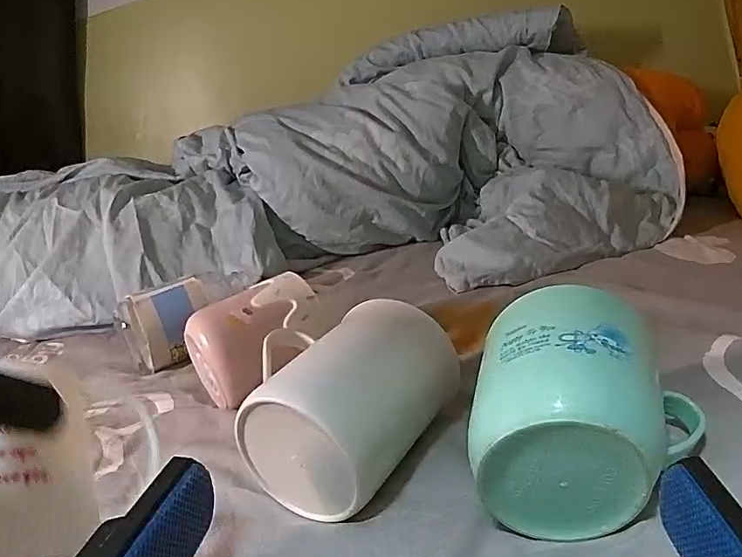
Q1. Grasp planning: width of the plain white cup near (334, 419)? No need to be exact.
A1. Looks like 7 cm.

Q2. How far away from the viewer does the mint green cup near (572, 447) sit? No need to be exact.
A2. Somewhere near 19 cm.

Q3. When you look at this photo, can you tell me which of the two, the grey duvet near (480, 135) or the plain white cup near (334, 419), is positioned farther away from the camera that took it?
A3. The grey duvet, by depth.

